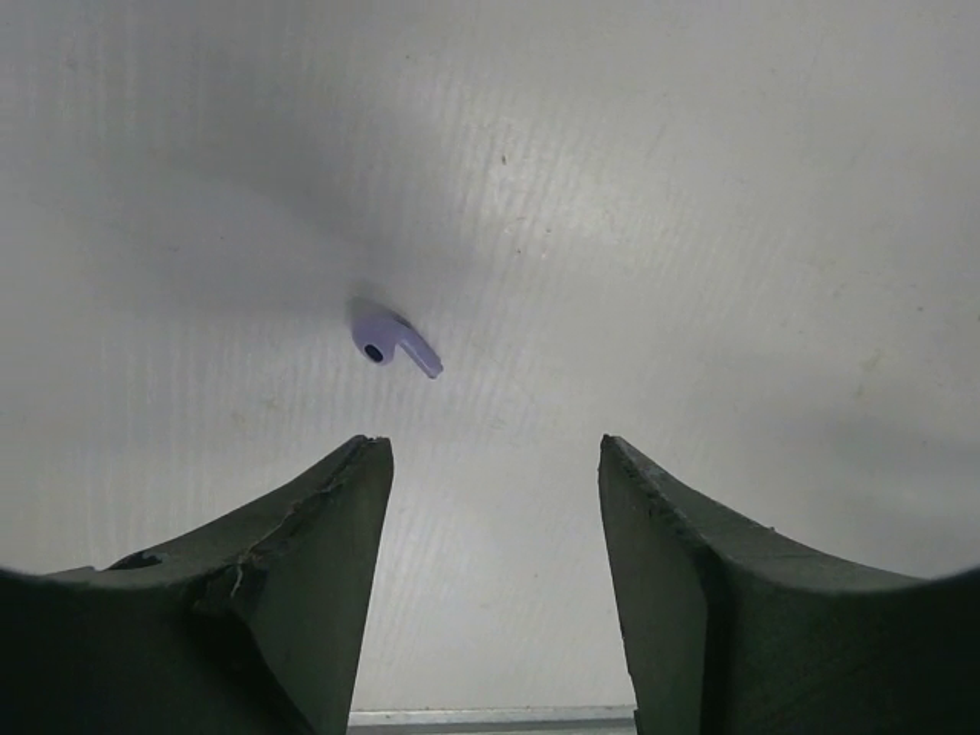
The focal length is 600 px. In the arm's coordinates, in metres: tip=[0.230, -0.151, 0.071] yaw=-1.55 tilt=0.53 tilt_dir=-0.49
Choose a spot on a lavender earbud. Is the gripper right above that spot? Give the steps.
Lavender earbud: at (378, 329)
Spot straight below the gripper: (446, 360)
Gap right in the picture ≈ -0.022 m
Gap up in the picture ≈ 0.015 m
Picture right, in the arm's axes = (cos(yaw), sin(yaw)) = (cos(-1.55), sin(-1.55)) = (0.021, -1.000)
Picture up, in the arm's axes = (-sin(yaw), cos(yaw)) = (1.000, 0.021)
Move = gap right × picture right + gap up × picture up = -0.022 × (0.021, -1.000) + 0.015 × (1.000, 0.021) = (0.015, 0.022) m
Target = tip + move = (0.230, -0.151) + (0.015, 0.022) = (0.245, -0.129) m
Distance to move = √(0.015² + 0.022²) = 0.027 m
Lined up (within 0.02 m)? 0.027 ≥ 0.02, so no
